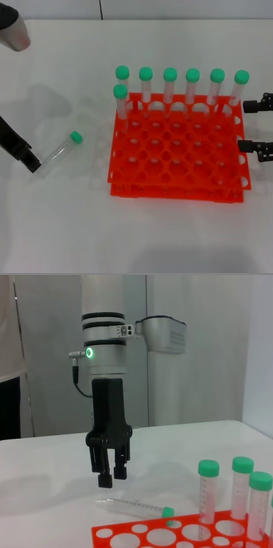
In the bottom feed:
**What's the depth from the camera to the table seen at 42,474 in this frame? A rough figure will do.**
The camera sees the table seen at 42,474 at a depth of 0.62 m.

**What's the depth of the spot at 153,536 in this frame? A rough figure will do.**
The camera sees the spot at 153,536 at a depth of 0.37 m.

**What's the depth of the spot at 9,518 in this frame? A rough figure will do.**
The camera sees the spot at 9,518 at a depth of 0.49 m.

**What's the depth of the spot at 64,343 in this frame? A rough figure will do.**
The camera sees the spot at 64,343 at a depth of 1.66 m.

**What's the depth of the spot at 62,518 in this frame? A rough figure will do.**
The camera sees the spot at 62,518 at a depth of 0.48 m.

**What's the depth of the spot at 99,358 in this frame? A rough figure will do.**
The camera sees the spot at 99,358 at a depth of 0.43 m.

